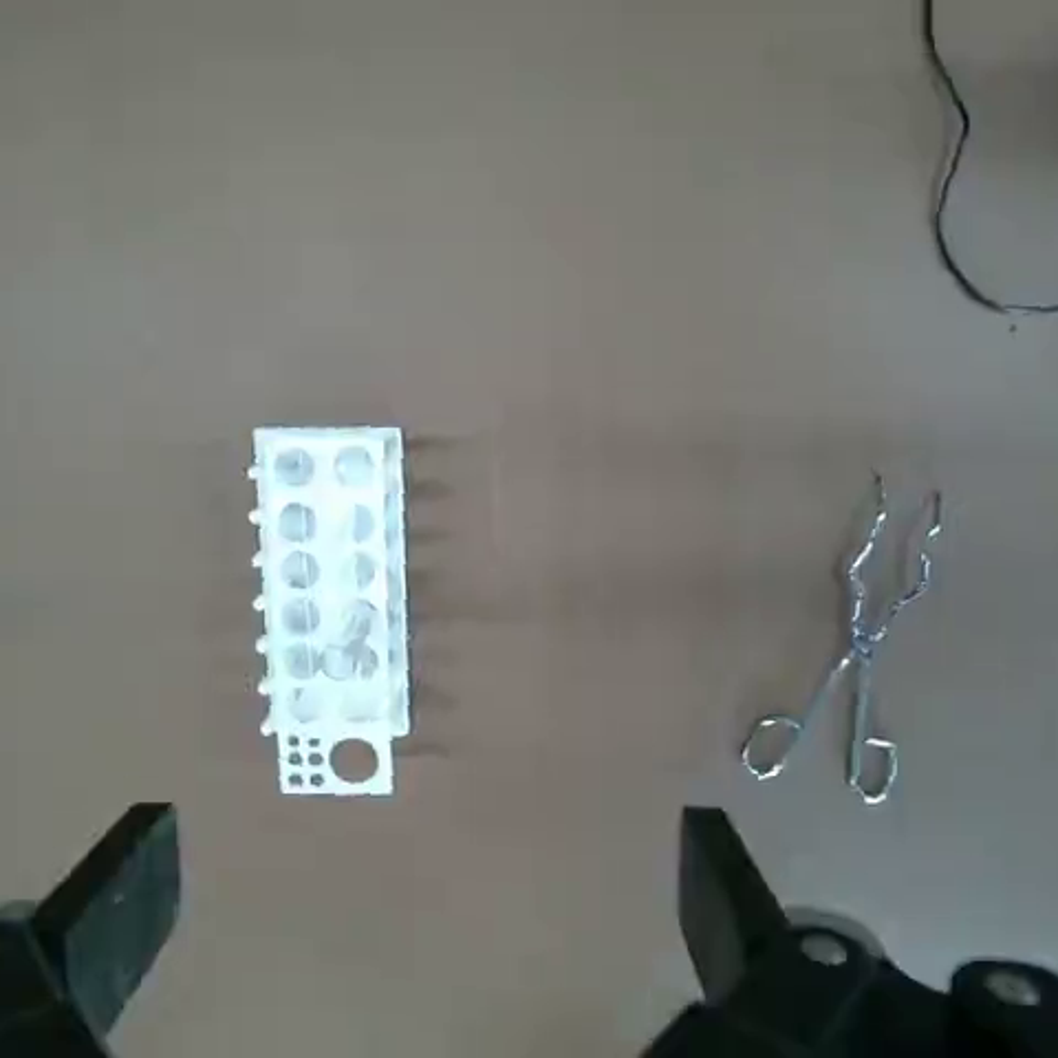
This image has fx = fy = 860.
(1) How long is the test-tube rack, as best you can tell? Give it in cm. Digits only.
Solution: 22.6
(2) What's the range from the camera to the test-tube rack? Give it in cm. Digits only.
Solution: 50.9
